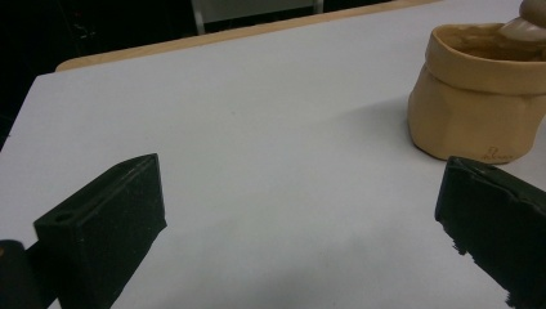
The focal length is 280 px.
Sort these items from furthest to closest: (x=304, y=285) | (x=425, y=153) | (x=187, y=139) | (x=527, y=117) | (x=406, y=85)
(x=406, y=85) > (x=187, y=139) > (x=425, y=153) > (x=527, y=117) > (x=304, y=285)

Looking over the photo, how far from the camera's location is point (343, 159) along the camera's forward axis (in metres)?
0.214

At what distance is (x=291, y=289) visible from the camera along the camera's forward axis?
0.481 feet

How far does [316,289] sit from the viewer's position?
0.146 m

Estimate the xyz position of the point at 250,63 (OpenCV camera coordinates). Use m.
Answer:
(-0.028, -0.112, 0.342)

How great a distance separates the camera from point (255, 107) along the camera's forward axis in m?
0.272

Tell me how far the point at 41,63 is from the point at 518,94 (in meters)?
1.454

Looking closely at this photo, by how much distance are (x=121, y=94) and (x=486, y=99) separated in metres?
0.324

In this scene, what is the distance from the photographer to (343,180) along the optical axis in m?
0.199

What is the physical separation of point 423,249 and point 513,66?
0.367 ft

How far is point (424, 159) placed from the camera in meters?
0.210

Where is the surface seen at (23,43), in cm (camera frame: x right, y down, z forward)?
(-93.0, -41.7, 103.6)

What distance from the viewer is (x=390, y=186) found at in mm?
193

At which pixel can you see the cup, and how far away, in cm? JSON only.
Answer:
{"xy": [480, 97], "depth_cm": 16.7}

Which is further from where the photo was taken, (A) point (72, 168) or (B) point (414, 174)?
(A) point (72, 168)

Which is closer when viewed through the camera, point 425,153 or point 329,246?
point 329,246

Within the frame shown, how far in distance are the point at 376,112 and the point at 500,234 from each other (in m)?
0.207

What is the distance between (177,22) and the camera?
158.5 centimetres
